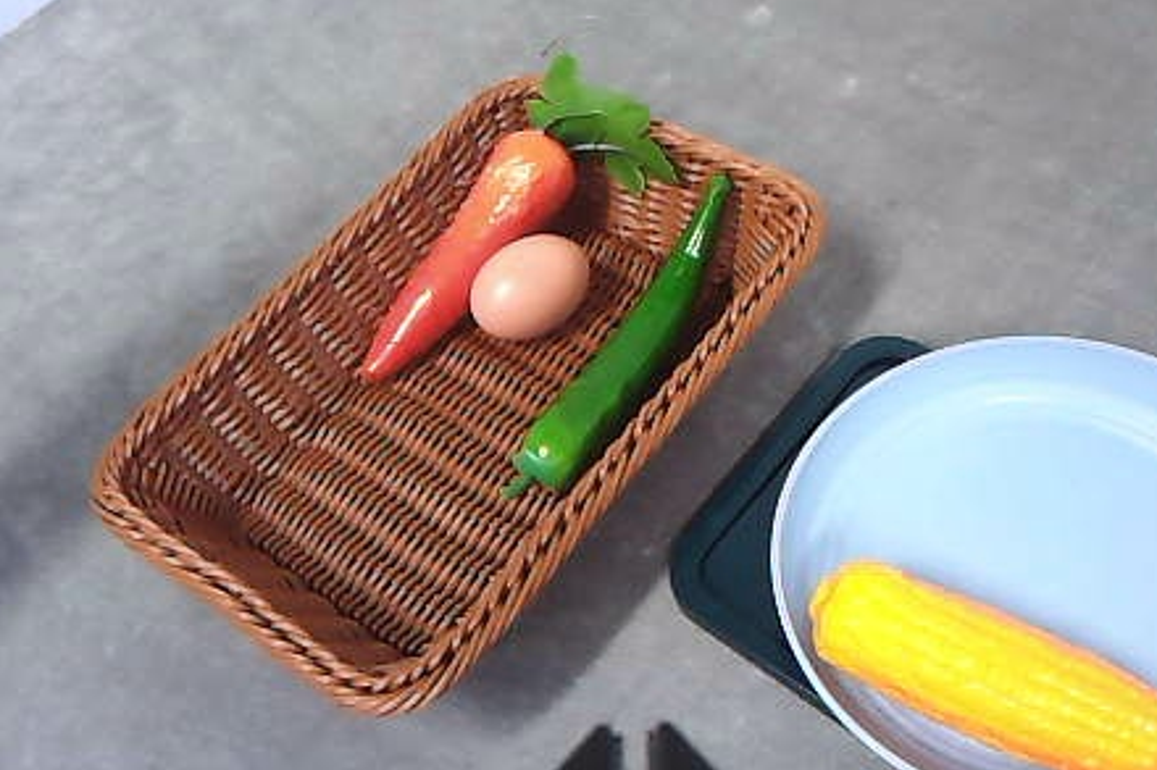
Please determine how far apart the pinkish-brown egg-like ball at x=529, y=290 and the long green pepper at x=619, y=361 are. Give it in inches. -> My estimate is 2.2 inches.
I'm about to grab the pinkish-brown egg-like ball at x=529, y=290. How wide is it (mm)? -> I'd put it at 52 millimeters.
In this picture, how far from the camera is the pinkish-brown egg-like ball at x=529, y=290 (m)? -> Roughly 0.527 meters.
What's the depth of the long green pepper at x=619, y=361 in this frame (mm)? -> I'd say 510 millimeters.
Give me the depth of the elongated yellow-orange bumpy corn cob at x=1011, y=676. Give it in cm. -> It's roughly 40.0 centimeters from the lens.
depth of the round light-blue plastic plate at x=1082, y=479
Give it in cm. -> 47.6 centimeters from the camera.
